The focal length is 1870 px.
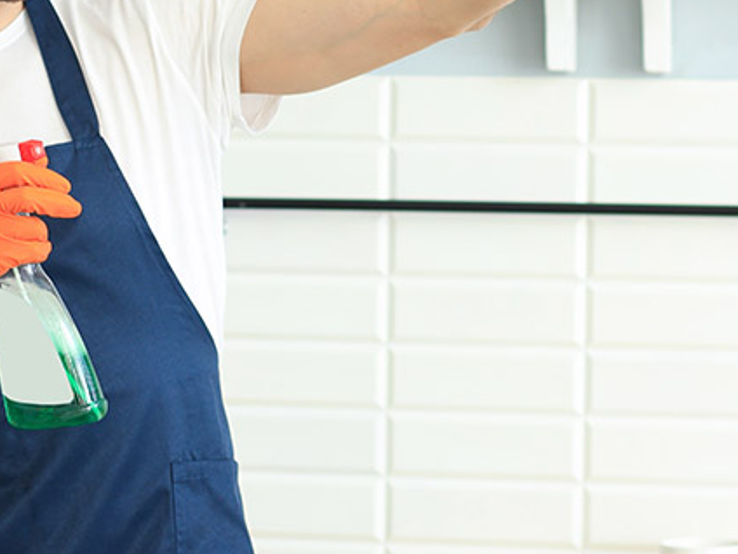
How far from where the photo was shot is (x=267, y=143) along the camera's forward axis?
2.56 m

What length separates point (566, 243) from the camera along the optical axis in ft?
8.24

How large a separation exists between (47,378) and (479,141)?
101cm

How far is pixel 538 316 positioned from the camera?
8.28ft

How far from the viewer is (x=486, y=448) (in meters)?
2.55

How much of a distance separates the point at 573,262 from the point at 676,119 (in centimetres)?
24

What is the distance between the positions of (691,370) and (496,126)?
1.37 ft

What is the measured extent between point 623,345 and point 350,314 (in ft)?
1.23

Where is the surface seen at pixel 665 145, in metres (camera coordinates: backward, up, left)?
(-2.47, 0.17, -0.39)

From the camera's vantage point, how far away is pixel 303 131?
2.56 metres

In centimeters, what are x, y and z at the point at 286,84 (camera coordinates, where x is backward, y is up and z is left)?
(-175, 18, 8)

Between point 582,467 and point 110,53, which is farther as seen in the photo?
point 582,467

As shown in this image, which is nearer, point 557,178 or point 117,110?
point 117,110

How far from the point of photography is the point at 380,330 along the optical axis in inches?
101

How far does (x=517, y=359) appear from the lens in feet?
8.32

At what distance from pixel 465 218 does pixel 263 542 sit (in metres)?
0.53

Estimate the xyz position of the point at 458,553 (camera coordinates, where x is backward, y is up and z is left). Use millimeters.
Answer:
(-2573, -374, -123)

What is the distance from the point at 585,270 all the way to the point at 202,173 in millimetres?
870

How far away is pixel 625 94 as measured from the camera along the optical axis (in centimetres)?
247

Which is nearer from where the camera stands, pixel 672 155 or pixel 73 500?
pixel 73 500

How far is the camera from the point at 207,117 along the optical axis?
177 cm
